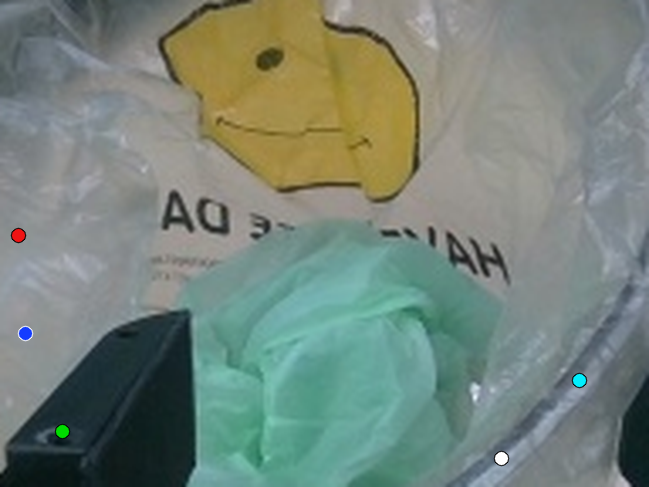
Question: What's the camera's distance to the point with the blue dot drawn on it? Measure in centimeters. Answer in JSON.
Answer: {"answer_cm": 22.1}

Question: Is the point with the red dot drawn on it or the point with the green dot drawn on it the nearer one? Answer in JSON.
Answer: {"answer": "point with the green dot drawn on it"}

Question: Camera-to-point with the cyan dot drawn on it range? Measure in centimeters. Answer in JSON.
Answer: {"answer_cm": 8.5}

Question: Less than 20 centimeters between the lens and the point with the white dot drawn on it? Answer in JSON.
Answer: {"answer": true}

